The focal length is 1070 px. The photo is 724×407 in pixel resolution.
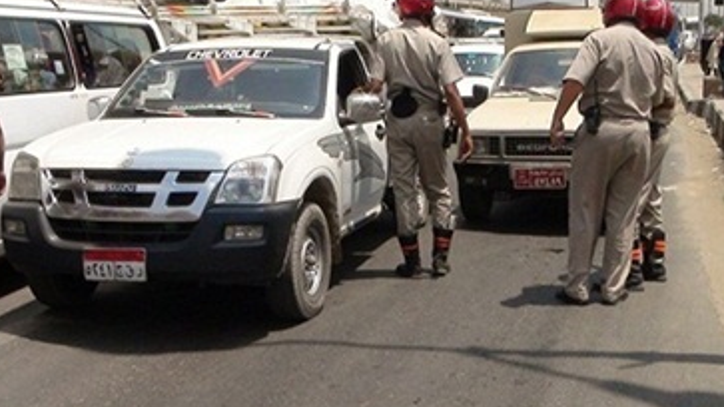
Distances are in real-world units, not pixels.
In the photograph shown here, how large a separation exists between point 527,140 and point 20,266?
14.9ft

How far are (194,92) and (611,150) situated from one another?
9.23 ft

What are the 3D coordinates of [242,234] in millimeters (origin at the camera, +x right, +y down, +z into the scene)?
(-658, 170, 5948)

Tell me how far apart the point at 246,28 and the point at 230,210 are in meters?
6.38

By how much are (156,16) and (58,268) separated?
20.2ft

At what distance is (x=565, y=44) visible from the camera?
1120 cm

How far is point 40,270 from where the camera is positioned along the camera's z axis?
20.4 feet

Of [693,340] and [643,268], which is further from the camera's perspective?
[643,268]

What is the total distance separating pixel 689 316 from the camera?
21.8 ft

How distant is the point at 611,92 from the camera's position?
6.76 m

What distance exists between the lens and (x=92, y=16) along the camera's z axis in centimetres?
874

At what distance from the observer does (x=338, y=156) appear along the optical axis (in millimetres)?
7056

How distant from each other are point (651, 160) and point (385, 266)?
2142 mm

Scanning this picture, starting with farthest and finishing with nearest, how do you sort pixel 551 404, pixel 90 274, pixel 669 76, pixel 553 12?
pixel 553 12
pixel 669 76
pixel 90 274
pixel 551 404

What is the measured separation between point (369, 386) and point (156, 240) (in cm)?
153

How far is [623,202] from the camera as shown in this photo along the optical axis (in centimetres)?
688

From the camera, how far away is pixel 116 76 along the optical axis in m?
8.95

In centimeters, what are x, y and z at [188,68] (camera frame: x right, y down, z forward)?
(-121, -94, 752)

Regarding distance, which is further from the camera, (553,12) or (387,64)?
(553,12)

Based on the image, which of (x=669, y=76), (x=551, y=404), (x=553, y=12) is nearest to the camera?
(x=551, y=404)

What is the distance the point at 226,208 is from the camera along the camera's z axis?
5.94 m

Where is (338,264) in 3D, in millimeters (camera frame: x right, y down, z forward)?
(-164, 420, 7425)

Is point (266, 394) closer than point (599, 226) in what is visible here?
Yes
